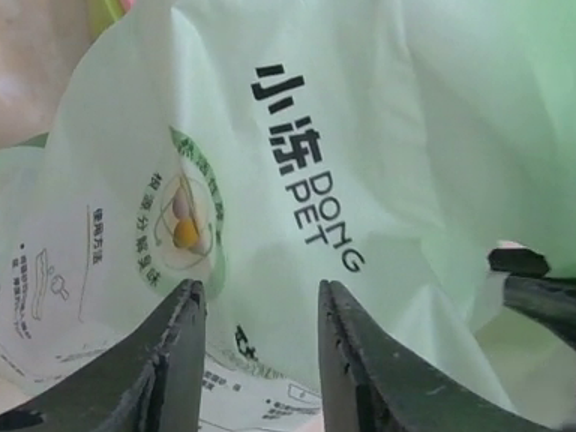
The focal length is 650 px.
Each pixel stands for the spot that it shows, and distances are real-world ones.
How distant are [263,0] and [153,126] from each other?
0.148 feet

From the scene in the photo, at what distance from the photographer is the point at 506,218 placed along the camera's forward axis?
0.18m

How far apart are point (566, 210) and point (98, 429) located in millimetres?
141

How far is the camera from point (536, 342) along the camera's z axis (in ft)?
0.68

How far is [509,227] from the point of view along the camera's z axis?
18.0cm

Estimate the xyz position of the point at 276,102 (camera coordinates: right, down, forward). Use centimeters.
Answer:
(-0.3, -2.9, 16.4)

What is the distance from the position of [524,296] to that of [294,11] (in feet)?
0.34

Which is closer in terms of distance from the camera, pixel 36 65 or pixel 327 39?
pixel 327 39

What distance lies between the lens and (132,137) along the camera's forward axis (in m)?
0.18

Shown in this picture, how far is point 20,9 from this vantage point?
1.261 ft

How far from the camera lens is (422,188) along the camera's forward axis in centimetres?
17.7

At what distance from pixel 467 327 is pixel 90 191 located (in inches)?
4.70

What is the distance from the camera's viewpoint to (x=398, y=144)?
0.17m

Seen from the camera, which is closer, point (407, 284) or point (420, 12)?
point (420, 12)

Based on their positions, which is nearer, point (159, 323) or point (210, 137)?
point (159, 323)

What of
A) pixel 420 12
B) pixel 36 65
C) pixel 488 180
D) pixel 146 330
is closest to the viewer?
pixel 146 330

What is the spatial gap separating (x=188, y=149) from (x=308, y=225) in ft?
0.13

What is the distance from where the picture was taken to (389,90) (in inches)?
6.43

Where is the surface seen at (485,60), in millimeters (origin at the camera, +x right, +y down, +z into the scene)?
(46, -36, 154)

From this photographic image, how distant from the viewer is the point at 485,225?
7.14 inches

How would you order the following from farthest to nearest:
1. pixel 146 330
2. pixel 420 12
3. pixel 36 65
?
pixel 36 65 > pixel 420 12 > pixel 146 330

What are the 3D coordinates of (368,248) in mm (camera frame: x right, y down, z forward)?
(22, 9, 180)

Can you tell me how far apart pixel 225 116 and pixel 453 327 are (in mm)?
85
